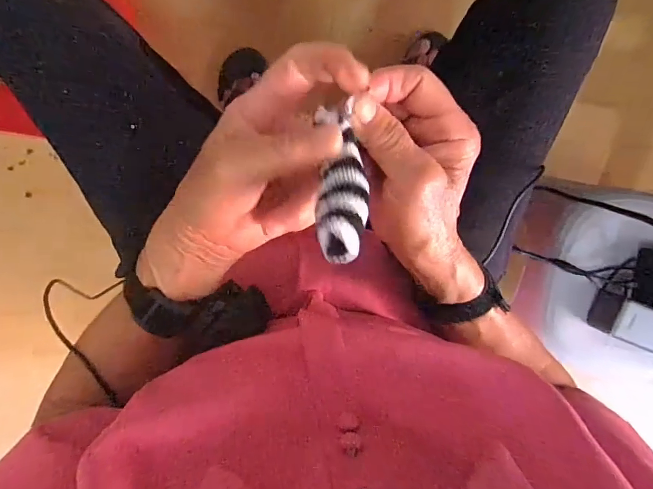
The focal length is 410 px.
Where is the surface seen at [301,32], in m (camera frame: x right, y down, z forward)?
(-0.051, -0.434, 0.843)

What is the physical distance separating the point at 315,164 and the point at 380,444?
0.152 metres

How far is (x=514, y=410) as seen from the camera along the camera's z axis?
0.762 feet

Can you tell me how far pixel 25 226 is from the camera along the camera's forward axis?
879 millimetres

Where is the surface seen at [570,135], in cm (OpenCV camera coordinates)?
(51.8, -23.2, 87.5)

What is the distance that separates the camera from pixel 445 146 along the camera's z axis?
225mm

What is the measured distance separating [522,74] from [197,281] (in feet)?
1.234

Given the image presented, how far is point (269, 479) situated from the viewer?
0.193m

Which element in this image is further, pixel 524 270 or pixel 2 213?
pixel 2 213

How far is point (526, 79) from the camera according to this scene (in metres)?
0.417

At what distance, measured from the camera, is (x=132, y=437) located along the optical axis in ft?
0.654

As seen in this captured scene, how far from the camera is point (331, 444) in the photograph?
0.710 ft

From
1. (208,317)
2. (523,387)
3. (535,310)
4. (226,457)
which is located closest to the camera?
(226,457)

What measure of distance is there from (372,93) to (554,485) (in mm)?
219

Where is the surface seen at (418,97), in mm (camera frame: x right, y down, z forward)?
(50, -80, 226)

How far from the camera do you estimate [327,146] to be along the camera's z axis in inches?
7.98

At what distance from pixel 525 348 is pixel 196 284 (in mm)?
259

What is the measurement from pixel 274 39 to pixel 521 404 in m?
0.843

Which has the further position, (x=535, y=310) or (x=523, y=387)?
(x=535, y=310)

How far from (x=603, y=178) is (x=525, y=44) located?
0.601 metres

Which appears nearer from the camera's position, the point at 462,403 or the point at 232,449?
the point at 232,449

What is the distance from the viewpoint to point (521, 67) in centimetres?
41.8

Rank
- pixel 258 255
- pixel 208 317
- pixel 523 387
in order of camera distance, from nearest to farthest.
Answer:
pixel 523 387 → pixel 208 317 → pixel 258 255
